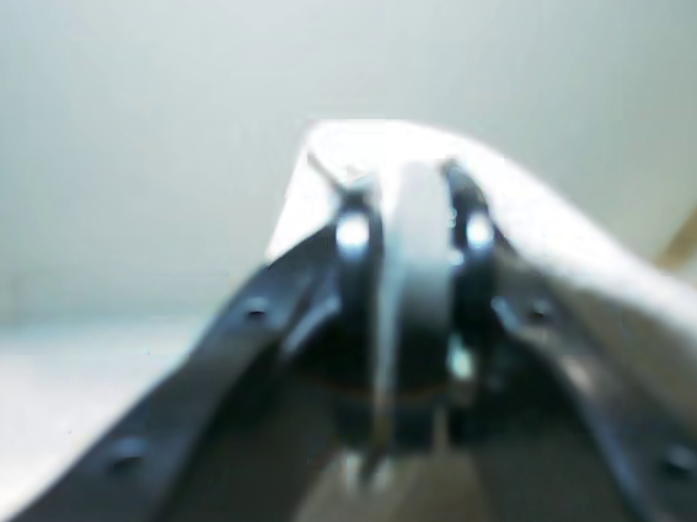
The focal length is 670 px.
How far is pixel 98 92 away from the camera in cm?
42.4

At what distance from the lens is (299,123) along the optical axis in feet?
1.58

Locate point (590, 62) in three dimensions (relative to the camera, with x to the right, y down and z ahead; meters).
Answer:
(0.192, -0.157, 0.512)

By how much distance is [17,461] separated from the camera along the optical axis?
1.720 feet

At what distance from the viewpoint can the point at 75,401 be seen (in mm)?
567

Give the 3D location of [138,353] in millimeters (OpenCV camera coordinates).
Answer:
(-184, 82, 609)

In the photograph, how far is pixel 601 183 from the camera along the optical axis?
0.64 meters

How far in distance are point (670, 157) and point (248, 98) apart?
1.393 ft

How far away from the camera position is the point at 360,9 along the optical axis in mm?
424

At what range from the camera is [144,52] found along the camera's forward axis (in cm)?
40.9

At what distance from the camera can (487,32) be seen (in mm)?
465

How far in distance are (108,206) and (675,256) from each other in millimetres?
717

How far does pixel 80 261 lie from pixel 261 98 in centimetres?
19.5

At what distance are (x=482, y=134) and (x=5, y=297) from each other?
39.6cm

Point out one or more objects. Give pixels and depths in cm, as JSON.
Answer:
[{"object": "table", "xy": [215, 49], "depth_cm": 42.1}]
